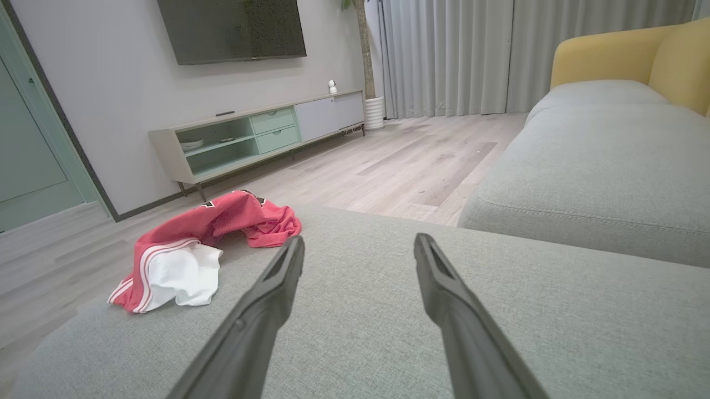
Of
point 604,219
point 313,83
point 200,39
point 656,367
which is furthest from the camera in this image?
point 313,83

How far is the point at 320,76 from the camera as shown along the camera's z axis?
115.82 inches

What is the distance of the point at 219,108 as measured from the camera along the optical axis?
7.079ft

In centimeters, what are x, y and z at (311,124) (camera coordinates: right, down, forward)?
(-40.0, -88.5, 248.8)

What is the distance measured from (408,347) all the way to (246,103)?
2.58 m

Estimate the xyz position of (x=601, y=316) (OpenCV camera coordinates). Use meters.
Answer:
(0.202, 0.077, 0.217)

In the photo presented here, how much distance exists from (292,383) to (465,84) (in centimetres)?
382.1

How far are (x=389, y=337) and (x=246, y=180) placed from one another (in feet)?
7.28

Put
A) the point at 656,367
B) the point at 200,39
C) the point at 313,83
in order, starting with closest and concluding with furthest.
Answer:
the point at 656,367, the point at 200,39, the point at 313,83

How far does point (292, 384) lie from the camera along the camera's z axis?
21.2cm

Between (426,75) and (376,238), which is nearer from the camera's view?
(376,238)

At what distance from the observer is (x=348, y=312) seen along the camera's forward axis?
26.5 centimetres

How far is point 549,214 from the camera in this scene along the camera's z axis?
47.5 cm

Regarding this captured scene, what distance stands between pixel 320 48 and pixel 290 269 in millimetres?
3362

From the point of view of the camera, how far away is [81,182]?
2279mm

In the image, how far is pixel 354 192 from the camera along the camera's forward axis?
1615 millimetres

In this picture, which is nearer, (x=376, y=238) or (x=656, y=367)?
(x=656, y=367)

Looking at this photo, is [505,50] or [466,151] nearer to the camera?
[466,151]

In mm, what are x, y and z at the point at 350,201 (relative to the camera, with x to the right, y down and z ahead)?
(-25, -112, 1497)

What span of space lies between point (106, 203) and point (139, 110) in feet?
2.11

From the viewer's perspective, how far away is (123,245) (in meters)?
1.44

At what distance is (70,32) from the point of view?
1406mm

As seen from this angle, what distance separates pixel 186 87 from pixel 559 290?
243.1 centimetres
